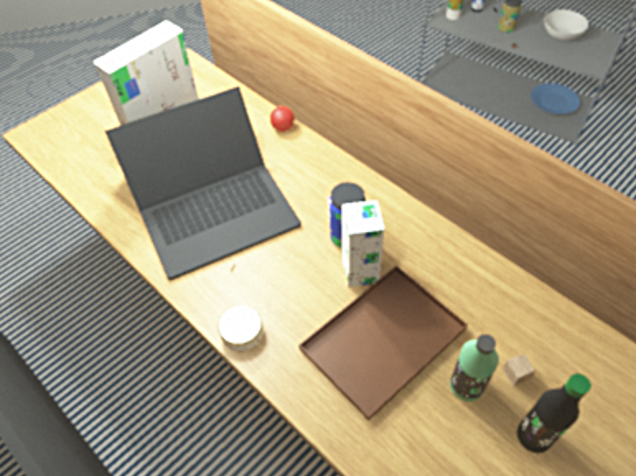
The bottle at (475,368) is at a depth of 0.91 metres.
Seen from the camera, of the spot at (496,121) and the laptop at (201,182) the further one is the spot at (496,121).
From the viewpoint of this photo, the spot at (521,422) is 0.96 metres away.
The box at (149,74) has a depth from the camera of 1.24 metres.
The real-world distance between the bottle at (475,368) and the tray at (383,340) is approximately 0.22 metres.
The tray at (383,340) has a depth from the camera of 1.09 metres.
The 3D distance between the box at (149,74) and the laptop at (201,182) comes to 0.26 metres.
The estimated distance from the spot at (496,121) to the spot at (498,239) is 1.29 metres.
